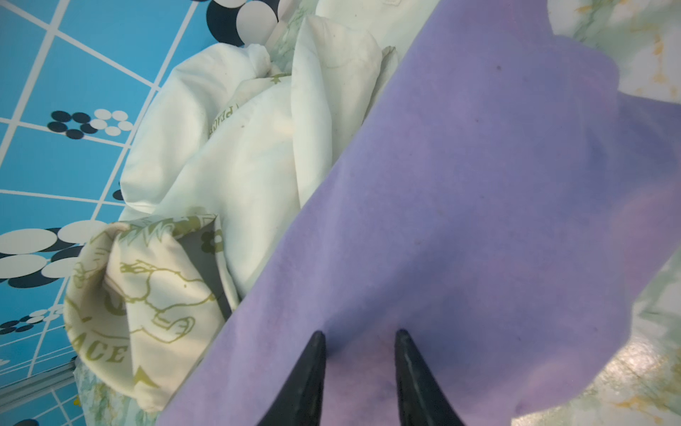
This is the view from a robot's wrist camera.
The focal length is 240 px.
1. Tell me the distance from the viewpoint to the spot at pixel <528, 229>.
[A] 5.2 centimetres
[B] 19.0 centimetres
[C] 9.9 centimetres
[C]
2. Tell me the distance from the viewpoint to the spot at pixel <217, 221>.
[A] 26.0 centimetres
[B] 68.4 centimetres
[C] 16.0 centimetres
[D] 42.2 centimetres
[C]
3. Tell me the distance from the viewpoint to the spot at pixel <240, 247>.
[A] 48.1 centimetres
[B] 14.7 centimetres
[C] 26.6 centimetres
[B]
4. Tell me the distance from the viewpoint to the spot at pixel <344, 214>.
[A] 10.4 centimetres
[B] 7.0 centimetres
[A]
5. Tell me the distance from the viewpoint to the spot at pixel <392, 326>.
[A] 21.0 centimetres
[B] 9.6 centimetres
[B]
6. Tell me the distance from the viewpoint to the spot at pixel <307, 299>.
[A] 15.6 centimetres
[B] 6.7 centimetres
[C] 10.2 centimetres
[C]
